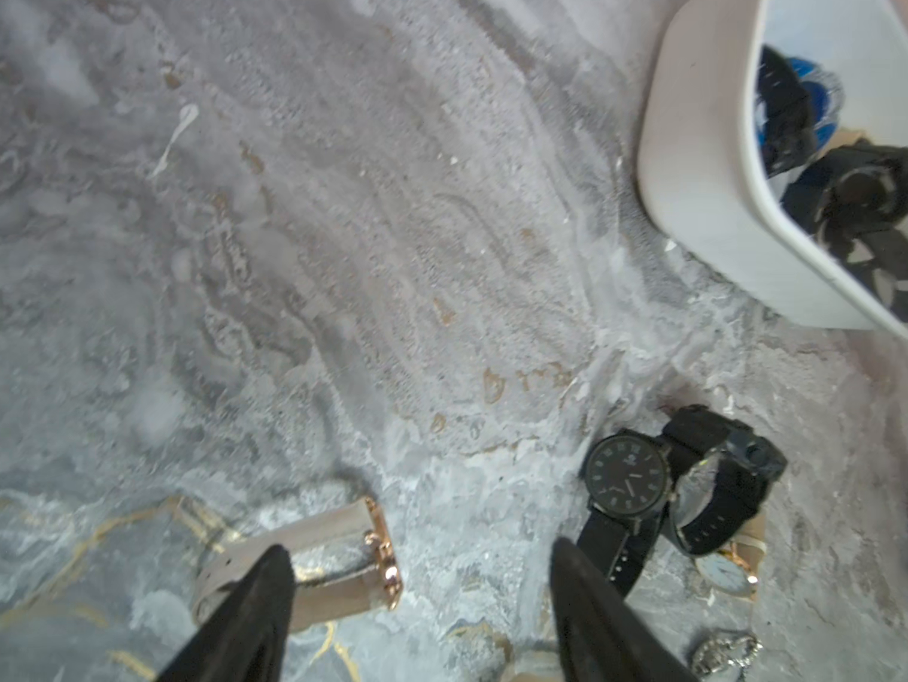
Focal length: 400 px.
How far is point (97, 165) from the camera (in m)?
0.130
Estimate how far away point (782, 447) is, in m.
0.306
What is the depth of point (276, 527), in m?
0.155
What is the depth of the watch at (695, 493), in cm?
20.4
